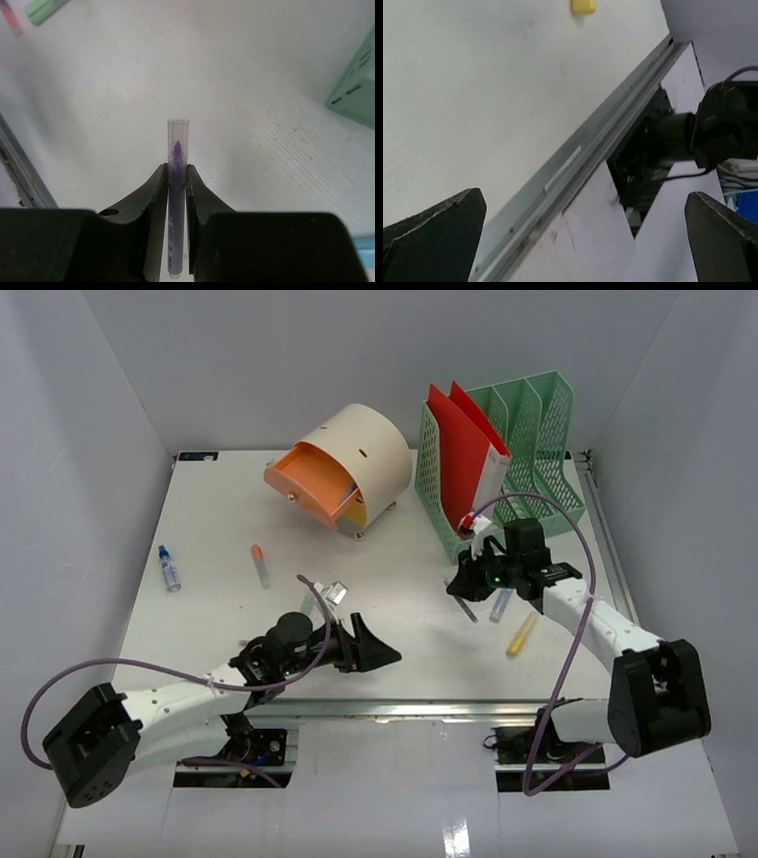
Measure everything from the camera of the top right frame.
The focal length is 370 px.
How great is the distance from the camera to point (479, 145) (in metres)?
0.272

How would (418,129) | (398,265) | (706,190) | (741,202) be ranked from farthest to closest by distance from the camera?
(741,202)
(706,190)
(418,129)
(398,265)

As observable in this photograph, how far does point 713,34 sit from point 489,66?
1.659 ft

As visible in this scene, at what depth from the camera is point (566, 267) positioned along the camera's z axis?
327mm

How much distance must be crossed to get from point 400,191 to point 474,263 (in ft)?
0.259

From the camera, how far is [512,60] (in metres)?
0.308

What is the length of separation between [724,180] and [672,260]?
11.96 inches

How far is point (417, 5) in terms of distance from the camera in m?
0.245

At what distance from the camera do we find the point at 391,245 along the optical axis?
9.1cm

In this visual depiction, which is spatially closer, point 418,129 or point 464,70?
point 418,129

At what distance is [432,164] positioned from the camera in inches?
9.44

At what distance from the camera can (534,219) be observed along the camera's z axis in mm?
320

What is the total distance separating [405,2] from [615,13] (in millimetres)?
284

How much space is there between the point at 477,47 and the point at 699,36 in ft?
1.664

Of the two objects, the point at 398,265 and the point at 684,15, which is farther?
the point at 684,15

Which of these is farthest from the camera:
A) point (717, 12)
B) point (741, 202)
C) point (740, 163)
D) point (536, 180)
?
point (741, 202)

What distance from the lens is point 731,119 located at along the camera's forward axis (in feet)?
1.227

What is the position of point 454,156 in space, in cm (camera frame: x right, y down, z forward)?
(-7.7, 1.0, 25.4)

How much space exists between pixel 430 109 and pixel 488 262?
0.118 m

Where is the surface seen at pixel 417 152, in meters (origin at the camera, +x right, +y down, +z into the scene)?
(-0.093, 0.007, 0.233)

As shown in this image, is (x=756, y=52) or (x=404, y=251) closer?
(x=404, y=251)

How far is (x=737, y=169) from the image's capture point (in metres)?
0.738

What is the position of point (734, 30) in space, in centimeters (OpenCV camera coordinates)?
(28.7, -19.3, 63.6)
